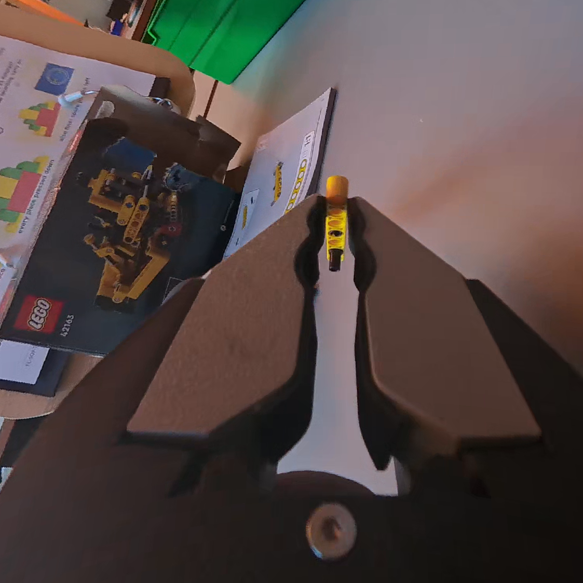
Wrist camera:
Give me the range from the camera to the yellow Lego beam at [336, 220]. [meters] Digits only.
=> 0.137
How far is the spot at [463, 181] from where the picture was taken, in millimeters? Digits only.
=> 157
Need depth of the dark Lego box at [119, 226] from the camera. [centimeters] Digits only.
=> 29.2
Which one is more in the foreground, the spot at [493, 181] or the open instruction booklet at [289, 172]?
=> spot at [493, 181]
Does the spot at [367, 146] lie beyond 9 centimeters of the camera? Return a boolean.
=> true
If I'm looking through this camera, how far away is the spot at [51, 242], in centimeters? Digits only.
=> 26.9
